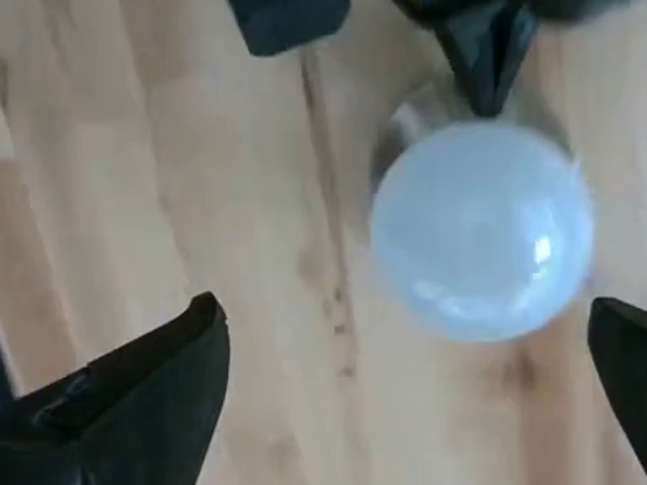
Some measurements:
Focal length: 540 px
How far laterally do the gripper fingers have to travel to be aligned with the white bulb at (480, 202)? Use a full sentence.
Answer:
Taken left-right from the claw, the white bulb at (480, 202) is located 2.5 cm right.
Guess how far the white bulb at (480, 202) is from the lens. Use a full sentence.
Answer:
The estimated depth of the white bulb at (480, 202) from the camera is 16.0 cm.
